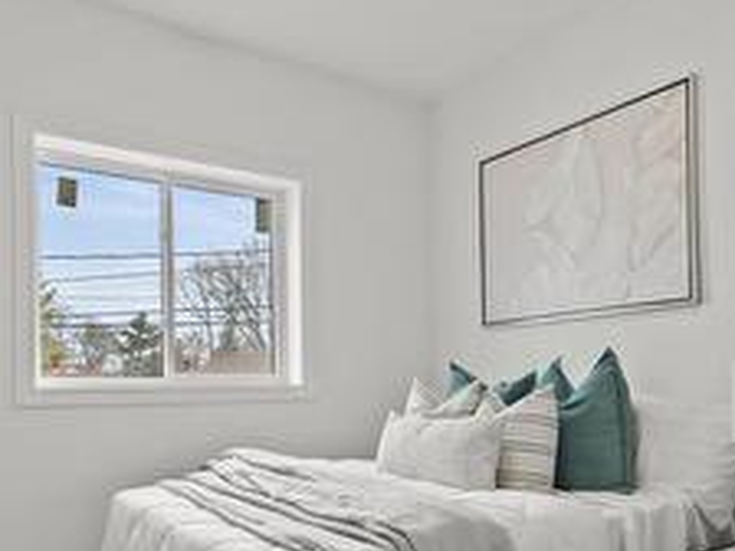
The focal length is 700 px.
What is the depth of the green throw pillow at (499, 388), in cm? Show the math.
Endpoints: (448, 378), (536, 387)
Physical size ~ 36.0 cm
Size in the image = sqrt((536 - 448)**2 + (387 - 378)**2) = 88 px
Depth = focal length * physical size / size in the image = 700 * 36.0 / 88 = 286.4 cm
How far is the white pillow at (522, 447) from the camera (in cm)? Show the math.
Endpoints: (540, 388), (540, 492)
Physical size ~ 35.9 cm
Size in the image = 492 - 388 = 104 px
Depth = focal length * physical size / size in the image = 700 * 35.9 / 104 = 241.6 cm
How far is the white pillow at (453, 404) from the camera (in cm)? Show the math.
Endpoints: (406, 397), (486, 398)
Physical size ~ 31.4 cm
Size in the image = sqrt((486 - 406)**2 + (398 - 397)**2) = 80 px
Depth = focal length * physical size / size in the image = 700 * 31.4 / 80 = 274.8 cm
